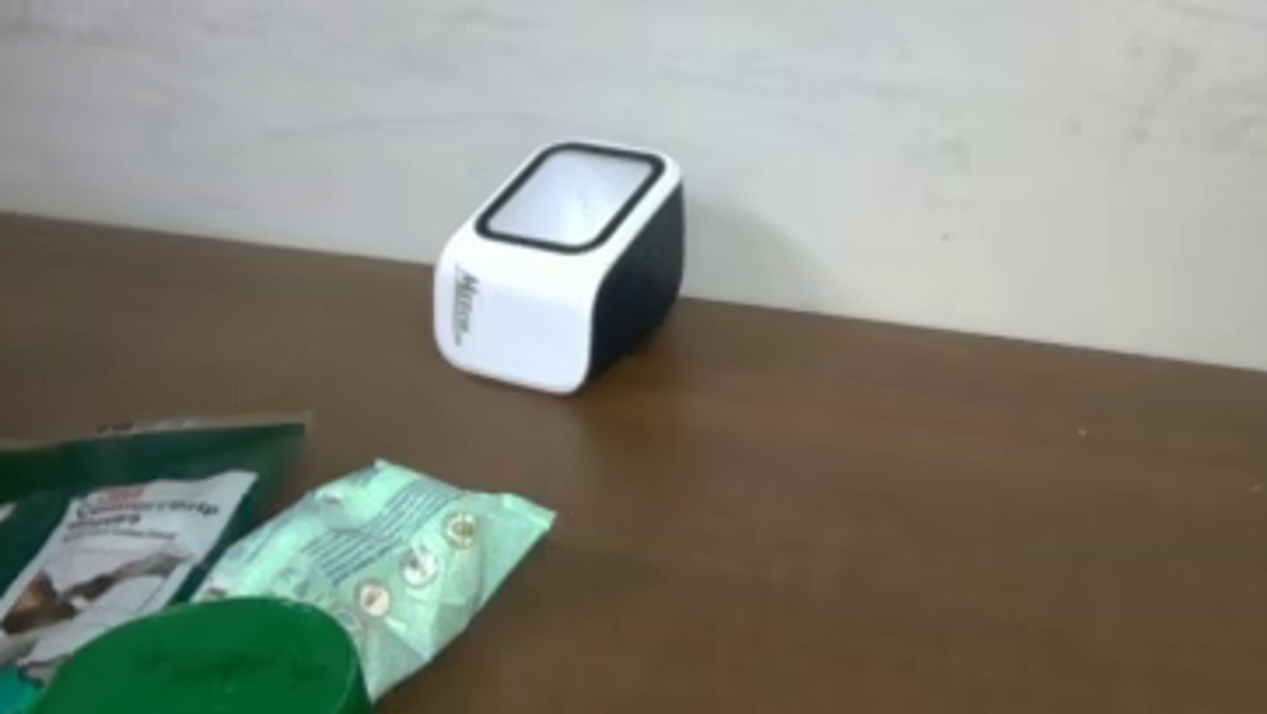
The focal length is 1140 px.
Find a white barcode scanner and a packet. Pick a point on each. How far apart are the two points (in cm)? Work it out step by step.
White barcode scanner: at (565, 260), depth ≈ 52.7 cm
Packet: at (393, 551), depth ≈ 35.3 cm
Offset across the image ≈ 12.0 cm
Depth offset = 52.7 - 35.3 = 17.4 cm
Distance = √(offset across the image² + depth offset²) = √(12.0² + 17.4²) = 21.1 cm
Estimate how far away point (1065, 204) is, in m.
0.584
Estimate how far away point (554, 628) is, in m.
0.394
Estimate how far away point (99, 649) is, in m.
0.249
